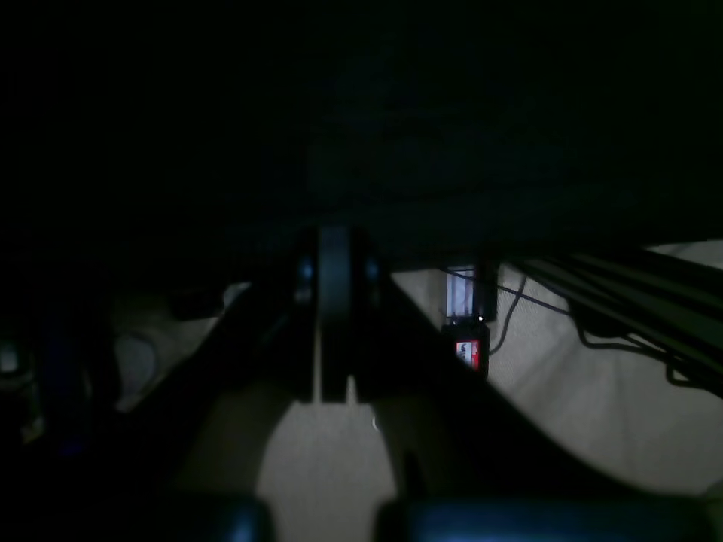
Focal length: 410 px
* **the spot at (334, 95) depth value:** 0.136 meters
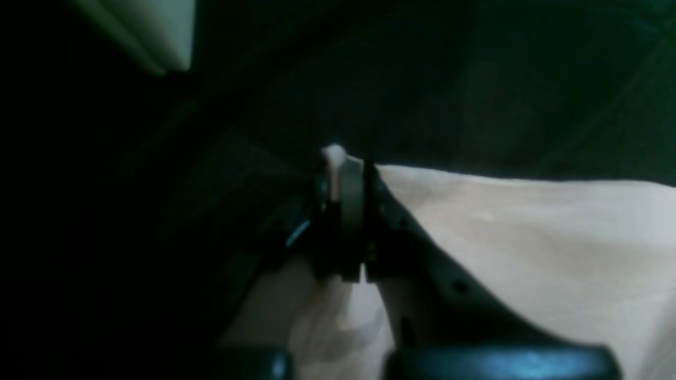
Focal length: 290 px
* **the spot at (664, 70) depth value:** 0.235 meters
